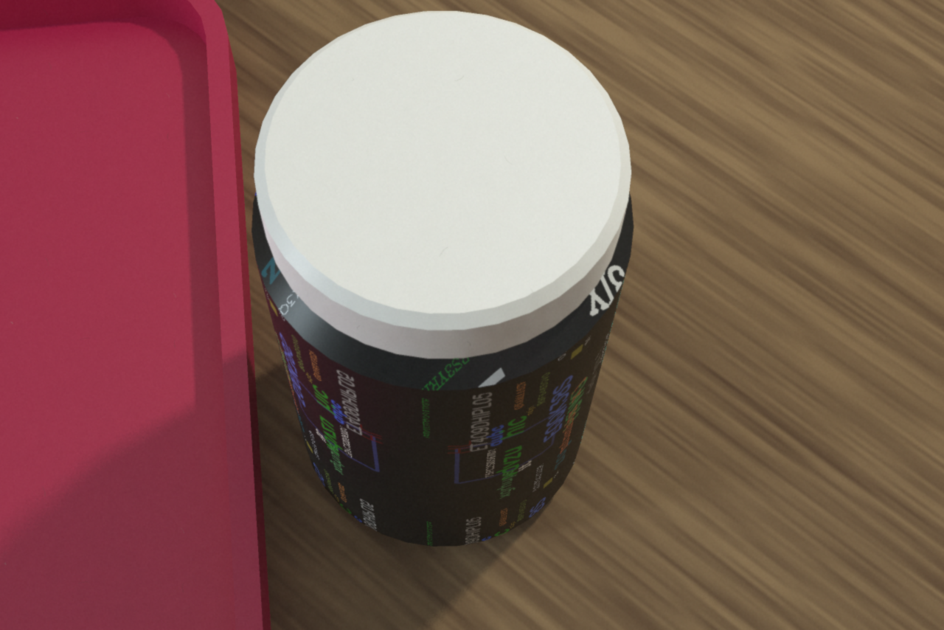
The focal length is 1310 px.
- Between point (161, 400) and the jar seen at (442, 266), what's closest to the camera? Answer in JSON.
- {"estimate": "jar seen at (442, 266)"}
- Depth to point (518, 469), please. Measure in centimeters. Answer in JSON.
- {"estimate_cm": 27.1}
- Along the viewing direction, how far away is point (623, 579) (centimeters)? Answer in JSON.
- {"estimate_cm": 31.2}
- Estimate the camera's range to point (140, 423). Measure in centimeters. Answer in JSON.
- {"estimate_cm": 32.3}
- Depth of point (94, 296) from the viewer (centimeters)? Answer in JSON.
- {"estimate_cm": 33.8}
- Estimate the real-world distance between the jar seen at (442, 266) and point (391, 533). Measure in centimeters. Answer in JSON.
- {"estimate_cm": 11.2}
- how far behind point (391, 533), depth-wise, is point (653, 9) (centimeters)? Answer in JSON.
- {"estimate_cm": 8.1}
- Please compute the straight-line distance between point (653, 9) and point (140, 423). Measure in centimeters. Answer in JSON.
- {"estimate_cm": 18.9}
